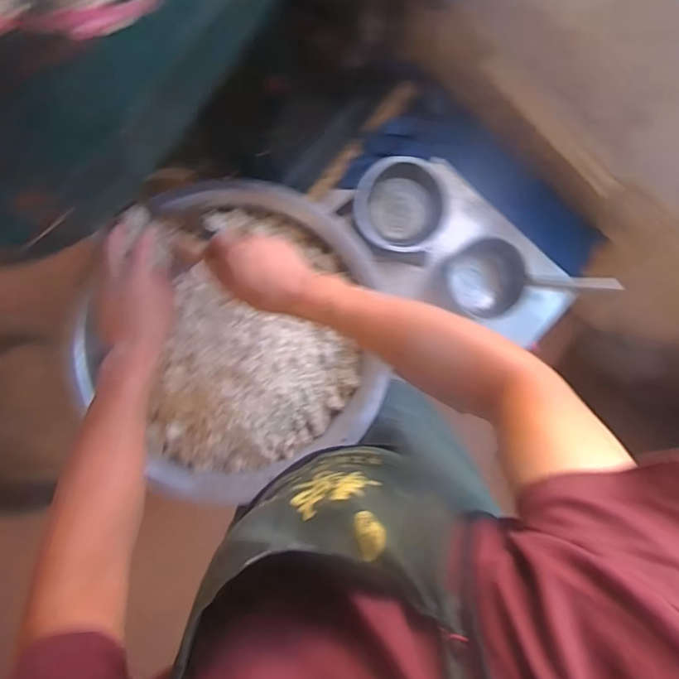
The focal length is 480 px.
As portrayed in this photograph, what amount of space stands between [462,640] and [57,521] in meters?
0.356

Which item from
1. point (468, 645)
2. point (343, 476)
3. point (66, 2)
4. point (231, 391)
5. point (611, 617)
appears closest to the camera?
point (611, 617)

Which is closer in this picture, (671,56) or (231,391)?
(231,391)

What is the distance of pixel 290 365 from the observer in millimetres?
690

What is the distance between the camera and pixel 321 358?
28.20 inches

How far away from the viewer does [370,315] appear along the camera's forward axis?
45.9cm

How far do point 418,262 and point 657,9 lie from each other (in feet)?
1.794

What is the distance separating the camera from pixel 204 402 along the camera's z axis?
67.6 centimetres

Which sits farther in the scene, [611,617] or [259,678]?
[259,678]

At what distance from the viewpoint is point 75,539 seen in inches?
16.52

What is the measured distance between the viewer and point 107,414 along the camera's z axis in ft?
1.562

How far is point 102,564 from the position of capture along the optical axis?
16.98 inches

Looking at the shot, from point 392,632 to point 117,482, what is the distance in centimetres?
31.4

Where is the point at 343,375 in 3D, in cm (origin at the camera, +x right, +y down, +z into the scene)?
(0.6, 5.5, 73.8)

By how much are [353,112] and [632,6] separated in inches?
18.57

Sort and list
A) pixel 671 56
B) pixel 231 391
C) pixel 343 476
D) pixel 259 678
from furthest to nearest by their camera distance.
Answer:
pixel 671 56 → pixel 231 391 → pixel 343 476 → pixel 259 678

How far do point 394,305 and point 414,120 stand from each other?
0.674m

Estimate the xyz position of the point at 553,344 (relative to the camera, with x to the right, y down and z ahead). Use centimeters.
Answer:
(71.4, 1.8, 159.8)

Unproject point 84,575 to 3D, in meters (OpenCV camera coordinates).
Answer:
(-0.222, 0.205, 0.417)

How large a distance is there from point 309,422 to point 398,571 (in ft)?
1.466

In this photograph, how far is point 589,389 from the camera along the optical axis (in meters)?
1.554

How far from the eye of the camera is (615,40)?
80.3cm

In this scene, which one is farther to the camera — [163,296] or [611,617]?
[163,296]
